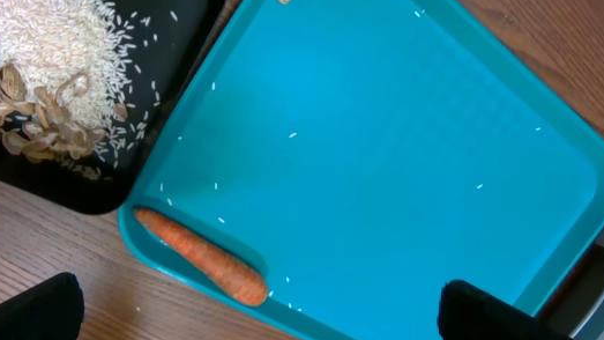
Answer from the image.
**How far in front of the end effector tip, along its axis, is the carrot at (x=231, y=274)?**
Close to 15.4 centimetres.

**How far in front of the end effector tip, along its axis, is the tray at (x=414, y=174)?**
Close to 22.1 centimetres.

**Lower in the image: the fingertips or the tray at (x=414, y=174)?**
In the image, the fingertips appear lower than the tray at (x=414, y=174).

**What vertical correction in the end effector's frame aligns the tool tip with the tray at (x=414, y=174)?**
The up/down offset of the tray at (x=414, y=174) from the tool axis, in the gripper's own frame, is 8.3 centimetres down.

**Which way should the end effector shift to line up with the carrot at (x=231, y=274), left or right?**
I'm going with left.

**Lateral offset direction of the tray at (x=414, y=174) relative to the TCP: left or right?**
right

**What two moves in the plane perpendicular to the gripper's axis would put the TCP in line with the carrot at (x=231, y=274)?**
It's 2.3 centimetres to the left and 13.6 centimetres down.

